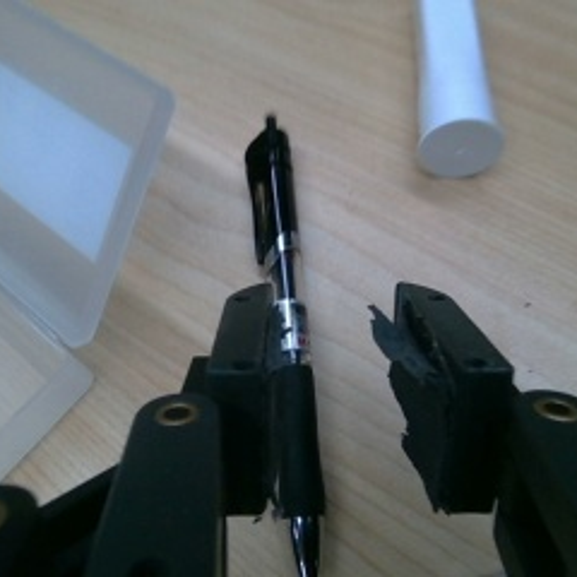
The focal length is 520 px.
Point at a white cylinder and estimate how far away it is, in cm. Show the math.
Position in the image: (457, 128)
Edge pixels: (420, 89), (490, 87)
Span in pixels = √((490 − 420)² + (89 − 87)²) = 70 px
Real span ≈ 2.2 cm
Distance = focal length × real span ÷ span in pixels = 520 × 2.2 ÷ 70 = 16.3 cm
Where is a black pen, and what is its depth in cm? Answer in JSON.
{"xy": [296, 474], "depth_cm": 12.7}
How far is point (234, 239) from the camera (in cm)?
17.5
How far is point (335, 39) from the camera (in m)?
0.215
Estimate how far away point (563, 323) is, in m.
0.156
